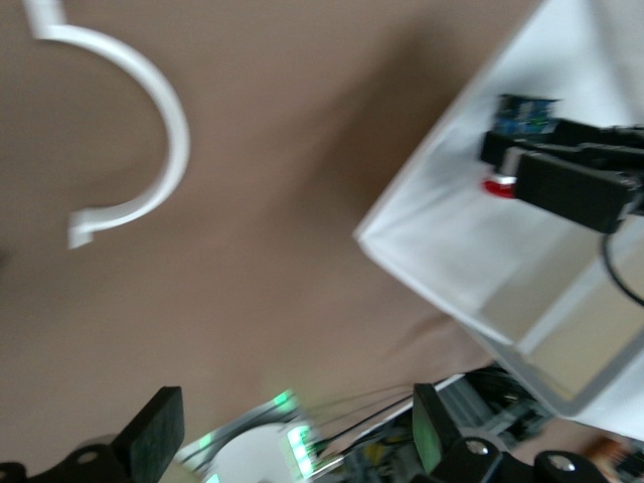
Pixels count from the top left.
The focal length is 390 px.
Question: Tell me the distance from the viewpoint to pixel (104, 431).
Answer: The camera is 51.0 cm from pixel (104, 431).

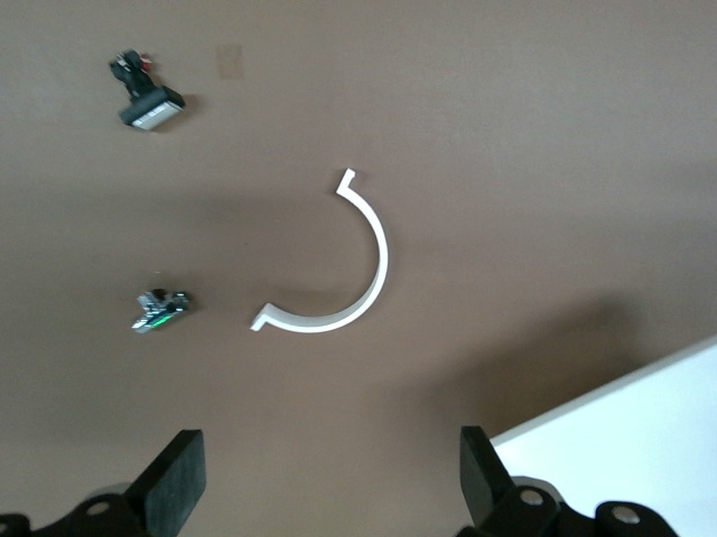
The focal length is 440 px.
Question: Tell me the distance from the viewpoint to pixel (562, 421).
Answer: The camera is 38.2 cm from pixel (562, 421).

